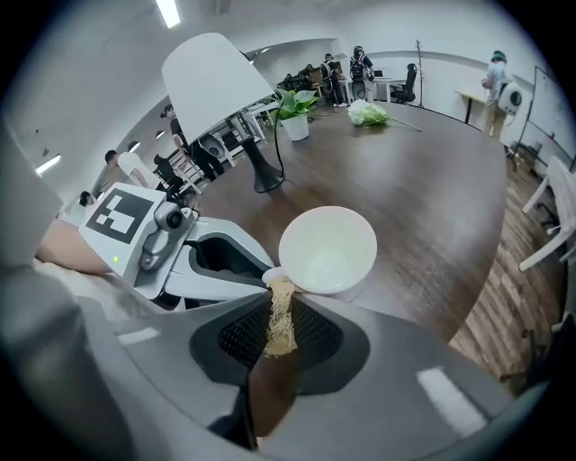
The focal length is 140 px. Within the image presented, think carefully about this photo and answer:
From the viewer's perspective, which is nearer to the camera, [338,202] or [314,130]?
[338,202]

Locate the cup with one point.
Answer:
[328, 249]

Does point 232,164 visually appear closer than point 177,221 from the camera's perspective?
No

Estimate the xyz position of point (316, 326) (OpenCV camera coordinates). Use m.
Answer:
(0.020, 0.065, 0.076)

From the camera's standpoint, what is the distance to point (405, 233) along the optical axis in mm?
169

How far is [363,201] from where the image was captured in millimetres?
232

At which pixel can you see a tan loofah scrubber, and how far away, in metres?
(280, 315), 0.108 metres

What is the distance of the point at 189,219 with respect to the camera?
0.442 ft

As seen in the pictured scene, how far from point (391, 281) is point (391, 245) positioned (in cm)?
5.3

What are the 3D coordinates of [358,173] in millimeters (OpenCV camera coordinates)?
(168, -122, 278)

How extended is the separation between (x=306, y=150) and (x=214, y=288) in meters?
0.468

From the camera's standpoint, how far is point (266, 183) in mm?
355

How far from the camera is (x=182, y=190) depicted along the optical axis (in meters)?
2.772

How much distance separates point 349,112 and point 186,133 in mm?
553

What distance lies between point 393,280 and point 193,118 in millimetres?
396

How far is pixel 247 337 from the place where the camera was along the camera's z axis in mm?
74

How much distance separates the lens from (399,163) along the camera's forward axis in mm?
250

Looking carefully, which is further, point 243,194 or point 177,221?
point 243,194

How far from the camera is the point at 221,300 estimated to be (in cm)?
10.4
